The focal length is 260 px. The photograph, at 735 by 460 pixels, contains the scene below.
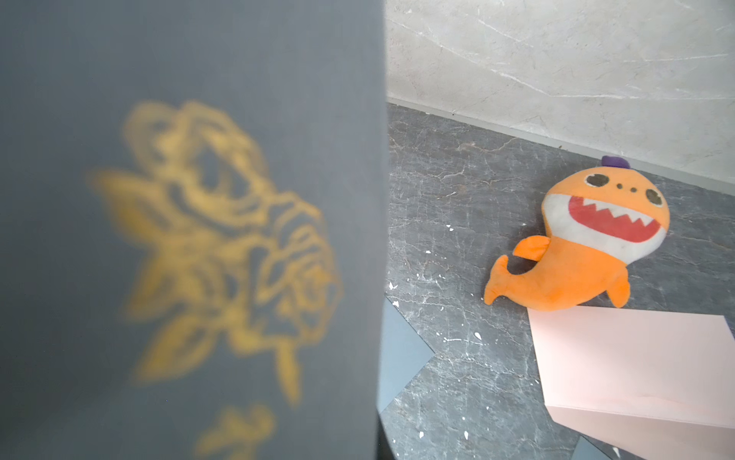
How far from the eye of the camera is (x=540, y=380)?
0.306m

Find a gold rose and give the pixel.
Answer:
(222, 246)

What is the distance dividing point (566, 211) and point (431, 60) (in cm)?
32.5

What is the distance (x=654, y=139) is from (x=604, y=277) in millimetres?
278

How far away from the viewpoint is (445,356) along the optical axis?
1.079 feet

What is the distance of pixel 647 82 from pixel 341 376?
540mm

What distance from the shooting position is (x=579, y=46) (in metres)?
0.352

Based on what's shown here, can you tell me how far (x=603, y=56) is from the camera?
0.349 meters

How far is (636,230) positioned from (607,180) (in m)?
0.063

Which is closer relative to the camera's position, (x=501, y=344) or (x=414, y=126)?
(x=501, y=344)

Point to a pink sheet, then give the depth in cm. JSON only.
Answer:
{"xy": [636, 358], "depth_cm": 30.4}

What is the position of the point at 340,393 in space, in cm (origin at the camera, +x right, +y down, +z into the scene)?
(-0.4, 4.1, 6.9)

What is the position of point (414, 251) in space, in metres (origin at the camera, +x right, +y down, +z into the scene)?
(0.092, 0.030, 0.393)

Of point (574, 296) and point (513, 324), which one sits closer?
point (574, 296)

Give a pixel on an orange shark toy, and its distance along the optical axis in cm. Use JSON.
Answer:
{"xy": [588, 239], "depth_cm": 29.6}

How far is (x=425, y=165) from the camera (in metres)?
0.457

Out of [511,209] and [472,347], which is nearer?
[472,347]

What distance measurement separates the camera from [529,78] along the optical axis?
408mm

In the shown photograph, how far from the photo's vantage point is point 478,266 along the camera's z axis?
37.2 cm

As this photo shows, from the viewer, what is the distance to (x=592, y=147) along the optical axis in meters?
0.440
